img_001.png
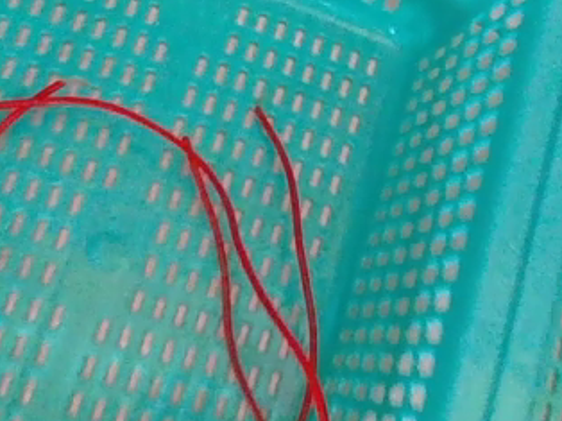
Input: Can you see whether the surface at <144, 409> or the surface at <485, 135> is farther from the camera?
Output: surface at <144, 409>
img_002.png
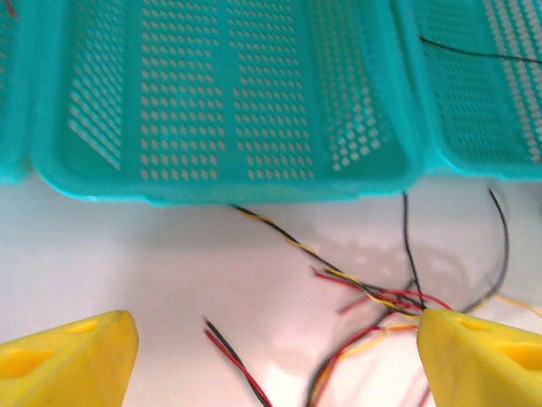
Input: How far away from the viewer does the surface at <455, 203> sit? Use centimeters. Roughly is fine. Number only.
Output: 38
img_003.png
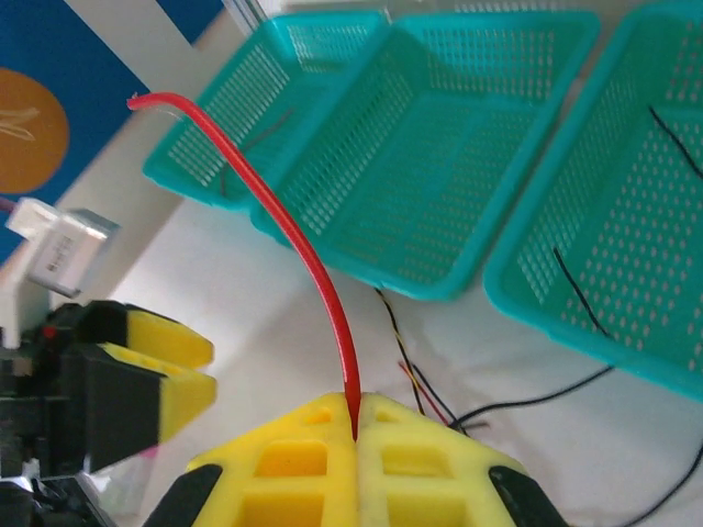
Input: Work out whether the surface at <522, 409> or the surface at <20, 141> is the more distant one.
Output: surface at <20, 141>
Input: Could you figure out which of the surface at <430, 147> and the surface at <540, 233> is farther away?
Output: surface at <430, 147>
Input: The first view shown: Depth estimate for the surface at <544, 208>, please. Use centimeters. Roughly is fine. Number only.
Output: 21
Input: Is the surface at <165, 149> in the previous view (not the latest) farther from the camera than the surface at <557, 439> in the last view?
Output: Nope.
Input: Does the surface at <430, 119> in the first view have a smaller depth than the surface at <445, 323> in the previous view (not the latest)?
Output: Nope.
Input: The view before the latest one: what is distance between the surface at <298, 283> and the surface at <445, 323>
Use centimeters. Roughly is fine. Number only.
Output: 23
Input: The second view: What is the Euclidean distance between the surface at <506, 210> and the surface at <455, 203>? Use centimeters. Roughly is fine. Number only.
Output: 8
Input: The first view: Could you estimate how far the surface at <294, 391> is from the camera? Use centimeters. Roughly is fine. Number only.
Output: 29
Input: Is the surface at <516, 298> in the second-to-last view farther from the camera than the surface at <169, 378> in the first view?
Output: Yep.
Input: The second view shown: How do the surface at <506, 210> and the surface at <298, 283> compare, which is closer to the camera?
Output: surface at <298, 283>
